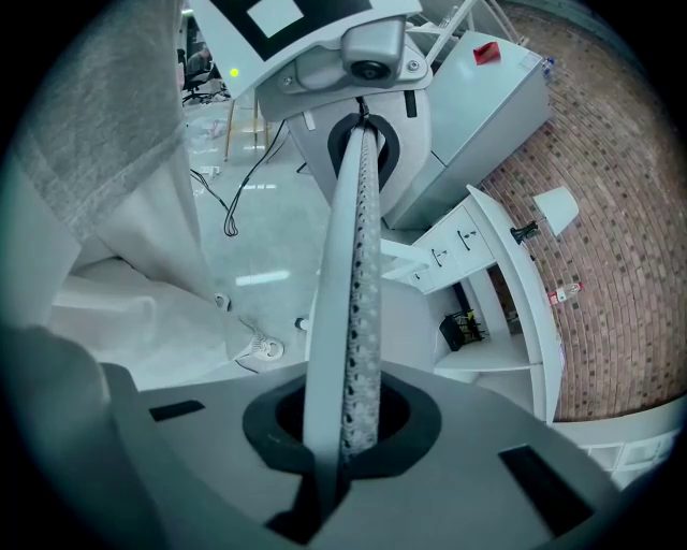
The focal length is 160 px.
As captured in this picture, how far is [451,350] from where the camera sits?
109.5cm

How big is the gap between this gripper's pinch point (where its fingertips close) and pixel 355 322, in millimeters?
62

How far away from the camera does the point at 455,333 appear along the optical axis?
3.667ft

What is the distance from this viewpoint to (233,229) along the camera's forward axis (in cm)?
88.0

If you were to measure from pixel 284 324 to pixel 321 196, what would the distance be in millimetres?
1007

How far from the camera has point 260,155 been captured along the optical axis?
1202mm

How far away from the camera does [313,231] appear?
1.067 m

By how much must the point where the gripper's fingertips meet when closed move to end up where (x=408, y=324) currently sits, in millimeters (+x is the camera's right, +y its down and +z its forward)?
(112, 30, 151)

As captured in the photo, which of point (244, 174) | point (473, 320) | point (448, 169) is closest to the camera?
point (448, 169)

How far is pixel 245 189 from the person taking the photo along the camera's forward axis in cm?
101.7

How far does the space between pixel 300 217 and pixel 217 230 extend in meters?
0.553

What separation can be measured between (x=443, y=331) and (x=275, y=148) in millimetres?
2261

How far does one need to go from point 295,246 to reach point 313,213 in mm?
323

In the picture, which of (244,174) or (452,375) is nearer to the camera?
(452,375)

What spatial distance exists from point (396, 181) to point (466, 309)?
64.05 inches

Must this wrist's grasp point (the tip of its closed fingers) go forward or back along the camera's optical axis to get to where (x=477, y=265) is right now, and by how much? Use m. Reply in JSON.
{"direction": "forward", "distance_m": 0.547}

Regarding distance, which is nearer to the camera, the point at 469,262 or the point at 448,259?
the point at 469,262

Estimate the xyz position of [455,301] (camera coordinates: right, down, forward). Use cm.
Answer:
(101.1, 23.8, 131.8)

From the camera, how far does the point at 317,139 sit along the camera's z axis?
0.089 meters

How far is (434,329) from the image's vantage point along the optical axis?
1.116 metres

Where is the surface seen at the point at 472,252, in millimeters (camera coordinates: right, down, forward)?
(614, -109, 663)

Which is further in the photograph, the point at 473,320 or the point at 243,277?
the point at 473,320

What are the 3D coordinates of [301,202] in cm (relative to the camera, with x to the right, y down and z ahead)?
(-33.6, -54.8, 113.1)

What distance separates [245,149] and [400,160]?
1865mm

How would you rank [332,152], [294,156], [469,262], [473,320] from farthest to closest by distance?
[294,156] → [473,320] → [469,262] → [332,152]

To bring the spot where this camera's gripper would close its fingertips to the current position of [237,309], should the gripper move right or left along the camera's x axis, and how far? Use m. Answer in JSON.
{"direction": "left", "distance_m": 0.552}

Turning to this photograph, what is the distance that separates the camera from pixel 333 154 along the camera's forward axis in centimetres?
9.5
